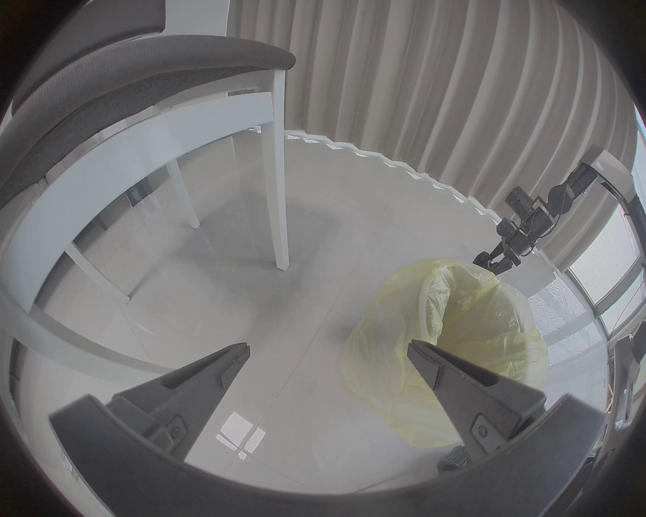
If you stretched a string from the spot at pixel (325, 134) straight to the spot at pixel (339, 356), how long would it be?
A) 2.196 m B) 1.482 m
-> B)
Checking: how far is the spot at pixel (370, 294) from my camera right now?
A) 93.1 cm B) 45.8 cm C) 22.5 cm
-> B)
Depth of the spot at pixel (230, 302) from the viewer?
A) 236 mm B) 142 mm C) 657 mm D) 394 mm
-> D)
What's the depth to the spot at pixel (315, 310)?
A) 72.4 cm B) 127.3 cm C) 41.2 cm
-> C)
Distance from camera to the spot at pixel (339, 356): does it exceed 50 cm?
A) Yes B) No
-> B)
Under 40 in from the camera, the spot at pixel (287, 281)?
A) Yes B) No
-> A)
